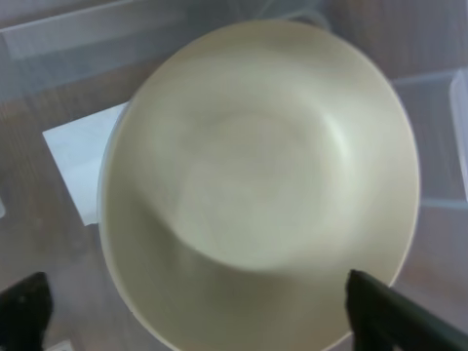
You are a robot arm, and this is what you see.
Compute the lateral displacement of the pale round dish at pixel (258, 181) from the center of the fingertips. A rough figure will do. Don't use digits. right: five centimetres
How much further along its pointing direction must the tool tip go to reach the level of the pale round dish at pixel (258, 181)? A rough figure will do. Don't use digits. fourteen centimetres
